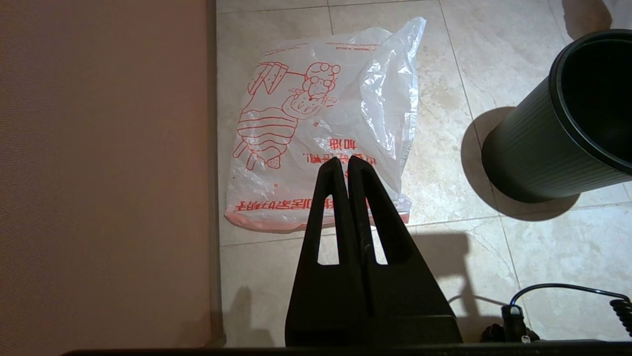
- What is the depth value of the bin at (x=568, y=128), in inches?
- Approx. 18.4 inches.
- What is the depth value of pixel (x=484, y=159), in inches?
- Approx. 29.5 inches.
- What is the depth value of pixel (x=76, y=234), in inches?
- Approx. 11.1 inches.
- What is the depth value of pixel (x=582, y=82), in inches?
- Approx. 24.2 inches.
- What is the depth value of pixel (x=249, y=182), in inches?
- Approx. 27.9 inches.
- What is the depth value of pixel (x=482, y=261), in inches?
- Approx. 27.1 inches.
